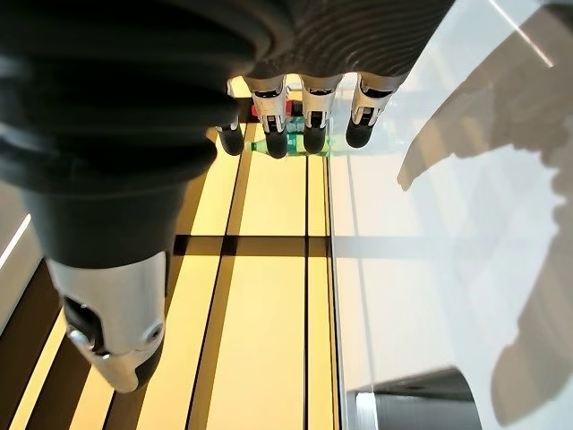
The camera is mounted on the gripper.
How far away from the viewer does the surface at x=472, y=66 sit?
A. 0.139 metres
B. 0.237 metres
A
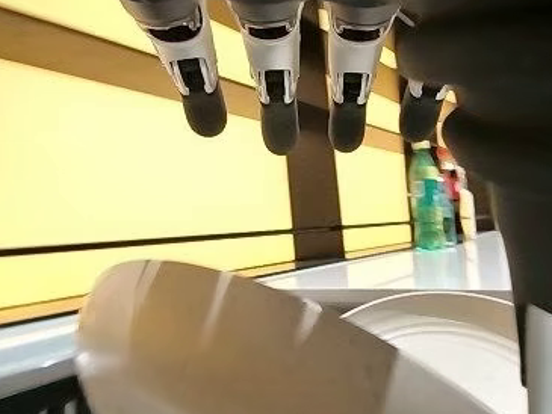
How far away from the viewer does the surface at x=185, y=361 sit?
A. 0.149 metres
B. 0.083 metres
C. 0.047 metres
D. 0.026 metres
A
